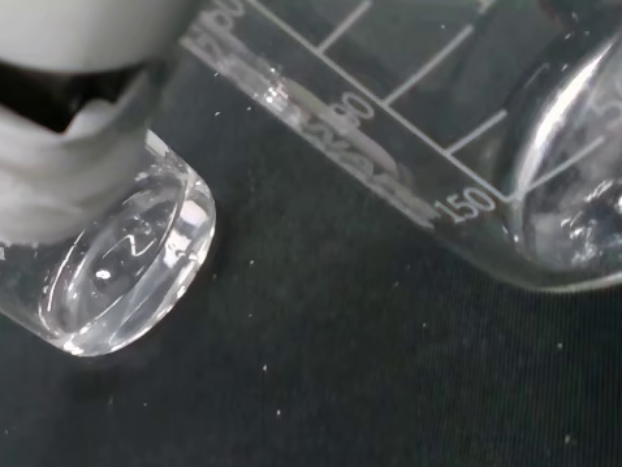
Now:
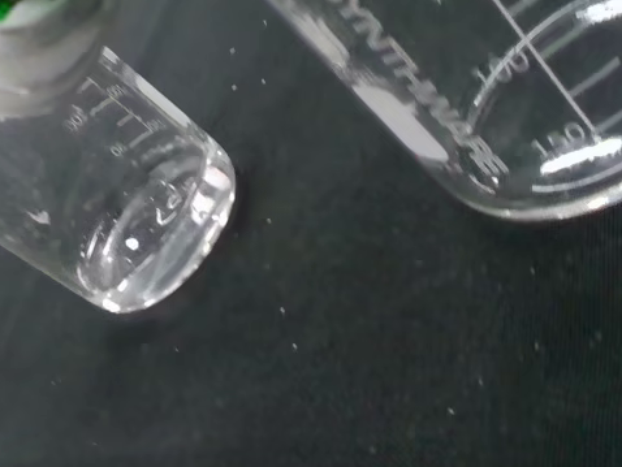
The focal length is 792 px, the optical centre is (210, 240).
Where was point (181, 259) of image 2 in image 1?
[152, 301]
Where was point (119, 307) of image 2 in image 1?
[81, 351]
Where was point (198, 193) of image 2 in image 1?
[173, 230]
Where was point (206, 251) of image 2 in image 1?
[180, 293]
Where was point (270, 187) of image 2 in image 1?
[253, 225]
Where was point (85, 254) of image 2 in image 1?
[48, 289]
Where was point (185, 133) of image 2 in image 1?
[162, 161]
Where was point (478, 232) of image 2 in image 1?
[492, 294]
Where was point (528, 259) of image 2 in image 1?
[554, 332]
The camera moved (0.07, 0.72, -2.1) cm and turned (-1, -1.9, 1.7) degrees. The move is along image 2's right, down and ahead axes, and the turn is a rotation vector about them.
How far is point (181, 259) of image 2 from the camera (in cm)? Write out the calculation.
Match in image 1: (152, 301)
Lens distortion: small
With the camera's turn undone = (152, 301) rotated by (1, 1.9, -1.7) degrees = (180, 288)
Disparity in y = 288 - 259 = 29 px
Pixels from centre = 288 - 240 = 48 px
Depth = (focal length * move down - pixels from centre * move ahead) / disparity = (792 * 0.72 - 48 * (-2.1)) / 29 = (570.24 - (-100.8)) / 29 = 671.04 / 29 = 23.1 cm
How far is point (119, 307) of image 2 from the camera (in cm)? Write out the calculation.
Match in image 1: (81, 351)
Lens distortion: small
With the camera's turn undone = (81, 351) rotated by (1, 1.9, -1.7) degrees = (111, 340)
Disparity in y = 340 - 307 = 33 px
Pixels from centre = 340 - 240 = 100 px
Depth = (focal length * move down - pixels from centre * move ahead) / disparity = (792 * 0.72 - 100 * (-2.1)) / 33 = (570.24 - (-210)) / 33 = 780.24 / 33 = 23.6 cm
